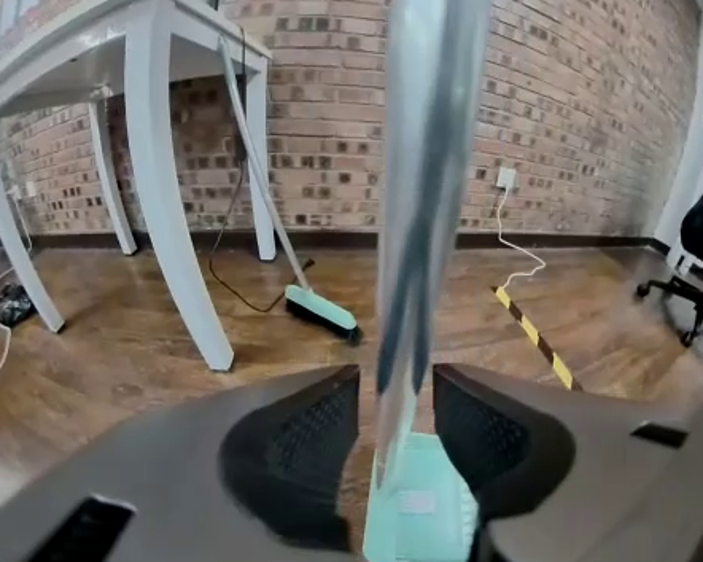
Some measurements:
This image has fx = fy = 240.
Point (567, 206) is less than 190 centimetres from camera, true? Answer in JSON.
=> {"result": true}
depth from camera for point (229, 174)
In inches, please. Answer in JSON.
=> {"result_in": 31.9}
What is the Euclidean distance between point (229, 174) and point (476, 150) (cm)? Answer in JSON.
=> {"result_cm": 96.0}
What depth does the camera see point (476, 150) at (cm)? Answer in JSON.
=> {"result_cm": 77.9}
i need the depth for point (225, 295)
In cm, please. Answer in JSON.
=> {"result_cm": 77.1}
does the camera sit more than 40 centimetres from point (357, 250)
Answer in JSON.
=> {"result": true}
